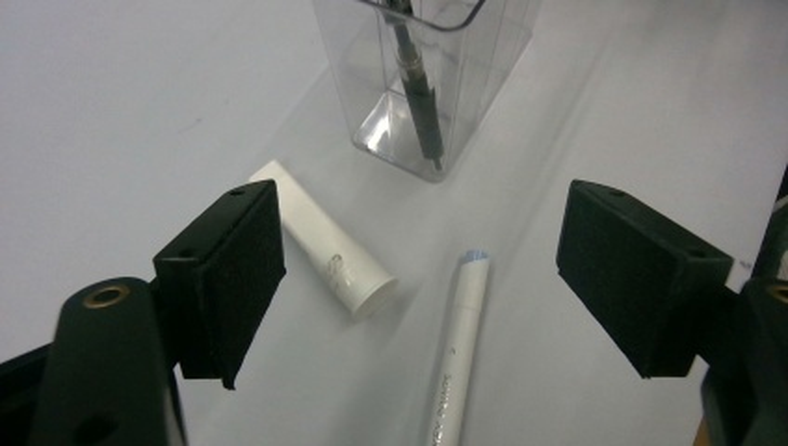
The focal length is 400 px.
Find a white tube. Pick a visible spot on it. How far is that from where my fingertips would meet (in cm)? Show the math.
Where the fingertips would meet: pixel (411, 205), depth ~ 10.8 cm
White tube: pixel (446, 407), depth ~ 16.5 cm
Forward = object depth - fingertip depth = 16.5 - 10.8 = 5.7 cm
Right of the fingertips ~ 1.7 cm
Down from the fingertips ~ 8.1 cm
Straight-line distance = sqrt(forward**2 + right**2 + down**2) = sqrt(5.7**2 + 1.7**2 + 8.1**2) = 10.0 cm
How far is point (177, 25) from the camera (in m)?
0.275
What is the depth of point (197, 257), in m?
0.070
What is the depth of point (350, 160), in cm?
22.7
